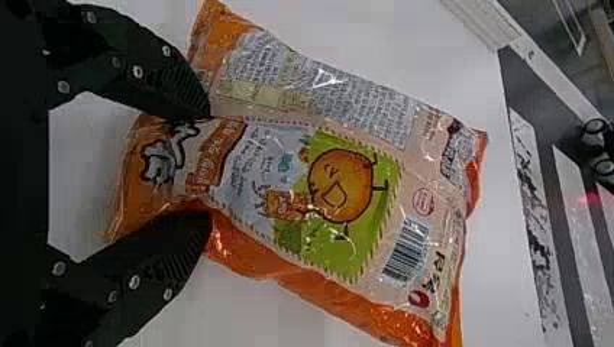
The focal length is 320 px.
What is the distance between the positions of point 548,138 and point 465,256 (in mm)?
3225

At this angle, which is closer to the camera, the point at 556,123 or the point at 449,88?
the point at 449,88

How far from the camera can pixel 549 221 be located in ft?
7.61

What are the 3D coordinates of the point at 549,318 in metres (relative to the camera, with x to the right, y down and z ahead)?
(1.453, 0.900, 1.906)

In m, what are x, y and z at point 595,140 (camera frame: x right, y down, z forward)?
(3.390, -0.373, 3.724)

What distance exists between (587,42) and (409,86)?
689.3 cm

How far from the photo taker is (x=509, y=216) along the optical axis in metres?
0.41

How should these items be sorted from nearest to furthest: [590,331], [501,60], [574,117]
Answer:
[590,331] < [501,60] < [574,117]

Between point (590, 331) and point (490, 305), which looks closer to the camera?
point (490, 305)

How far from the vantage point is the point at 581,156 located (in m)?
3.24

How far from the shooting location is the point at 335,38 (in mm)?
326

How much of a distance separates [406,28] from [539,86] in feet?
11.67

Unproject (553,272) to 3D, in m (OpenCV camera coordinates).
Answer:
(1.647, 0.686, 2.121)

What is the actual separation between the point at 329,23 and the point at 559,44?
5.26 m

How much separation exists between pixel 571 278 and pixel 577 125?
212.4cm

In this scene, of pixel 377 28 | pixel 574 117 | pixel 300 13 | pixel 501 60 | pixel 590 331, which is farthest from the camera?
pixel 574 117

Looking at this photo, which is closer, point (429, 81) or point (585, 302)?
point (429, 81)

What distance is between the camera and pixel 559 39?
421.4 centimetres

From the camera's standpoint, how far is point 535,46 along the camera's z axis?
11.398ft

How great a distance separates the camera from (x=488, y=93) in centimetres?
49.2

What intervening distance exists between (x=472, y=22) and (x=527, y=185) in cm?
222.9

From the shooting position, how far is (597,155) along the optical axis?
3596 mm

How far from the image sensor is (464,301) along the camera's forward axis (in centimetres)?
31.2
